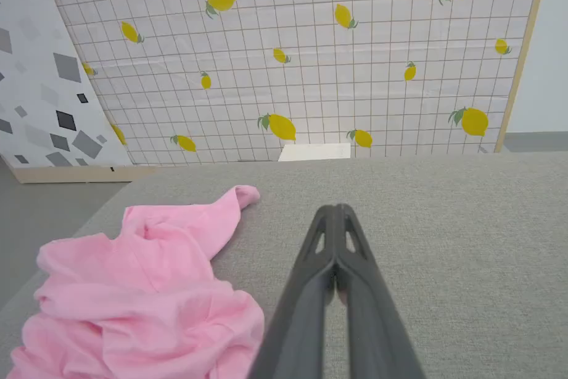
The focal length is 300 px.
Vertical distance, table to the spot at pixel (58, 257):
63 mm
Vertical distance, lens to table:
223 mm
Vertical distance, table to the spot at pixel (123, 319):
61 mm
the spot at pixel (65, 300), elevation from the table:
68 mm
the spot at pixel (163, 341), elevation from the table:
55 mm
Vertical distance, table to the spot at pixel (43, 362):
42 mm
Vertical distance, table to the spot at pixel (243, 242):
0 mm
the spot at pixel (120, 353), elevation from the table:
54 mm
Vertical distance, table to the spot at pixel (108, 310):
66 mm
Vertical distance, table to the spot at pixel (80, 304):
67 mm
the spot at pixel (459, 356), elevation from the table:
0 mm
